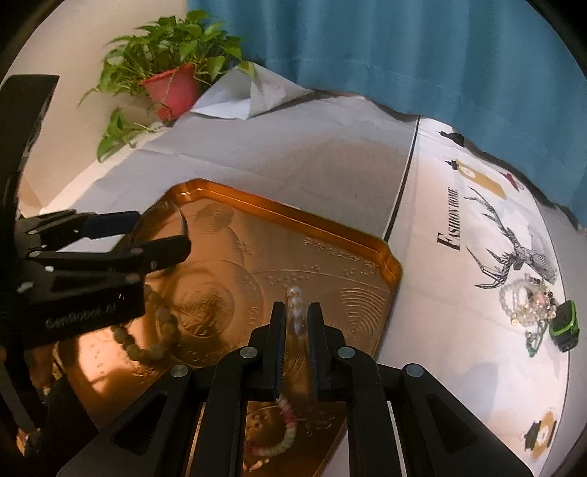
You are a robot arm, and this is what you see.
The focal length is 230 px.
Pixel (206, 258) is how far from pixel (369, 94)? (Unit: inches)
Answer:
20.2 inches
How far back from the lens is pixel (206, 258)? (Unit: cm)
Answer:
18.9 centimetres
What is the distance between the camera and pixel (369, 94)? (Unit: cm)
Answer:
42.7 centimetres
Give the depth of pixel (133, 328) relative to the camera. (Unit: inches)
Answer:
5.7 inches
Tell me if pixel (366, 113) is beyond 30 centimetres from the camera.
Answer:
Yes
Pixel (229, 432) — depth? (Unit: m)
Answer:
0.039 metres
